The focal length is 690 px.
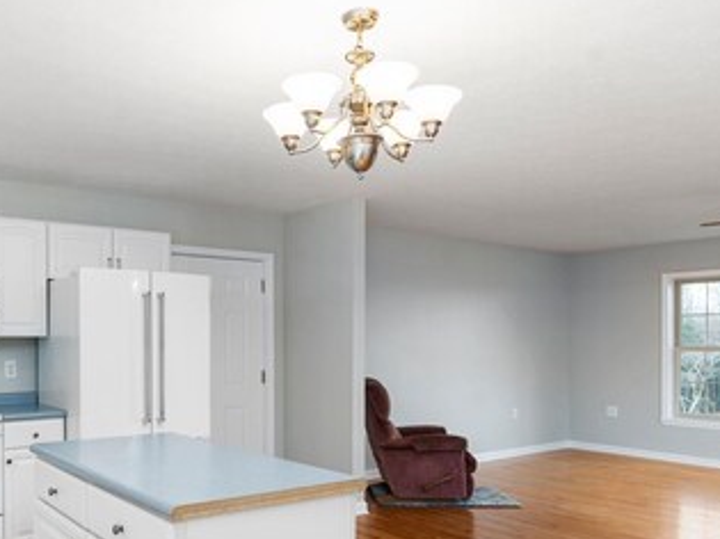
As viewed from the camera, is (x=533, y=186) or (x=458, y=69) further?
(x=533, y=186)

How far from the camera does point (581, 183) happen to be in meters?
5.09

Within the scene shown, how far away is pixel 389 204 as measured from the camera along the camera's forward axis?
5.59 meters

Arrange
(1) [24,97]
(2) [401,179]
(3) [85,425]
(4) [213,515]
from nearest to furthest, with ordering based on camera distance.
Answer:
(4) [213,515] → (1) [24,97] → (3) [85,425] → (2) [401,179]

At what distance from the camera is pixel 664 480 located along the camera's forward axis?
22.1ft

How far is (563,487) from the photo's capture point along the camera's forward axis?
248 inches

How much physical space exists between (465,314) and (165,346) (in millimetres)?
4158

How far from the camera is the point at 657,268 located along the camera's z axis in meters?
8.17

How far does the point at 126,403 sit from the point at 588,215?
14.0 ft

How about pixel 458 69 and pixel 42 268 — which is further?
pixel 42 268

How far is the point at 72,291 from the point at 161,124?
1.15 m

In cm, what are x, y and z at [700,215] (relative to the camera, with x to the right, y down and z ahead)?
(278, -41, 644)

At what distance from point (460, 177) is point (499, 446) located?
4.05 m

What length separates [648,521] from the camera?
518 cm

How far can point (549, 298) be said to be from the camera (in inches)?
339

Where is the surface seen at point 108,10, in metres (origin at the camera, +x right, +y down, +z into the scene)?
(-0.83, -0.84, 2.25)

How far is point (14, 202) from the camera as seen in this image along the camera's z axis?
4291 millimetres

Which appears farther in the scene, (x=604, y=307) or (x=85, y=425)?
(x=604, y=307)

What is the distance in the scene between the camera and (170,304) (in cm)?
407

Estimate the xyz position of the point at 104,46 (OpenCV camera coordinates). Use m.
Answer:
(-0.94, -0.81, 2.51)

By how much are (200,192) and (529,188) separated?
2.30 metres

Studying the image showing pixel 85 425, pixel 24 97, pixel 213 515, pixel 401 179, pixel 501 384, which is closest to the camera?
pixel 213 515

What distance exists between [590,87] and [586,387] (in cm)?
606
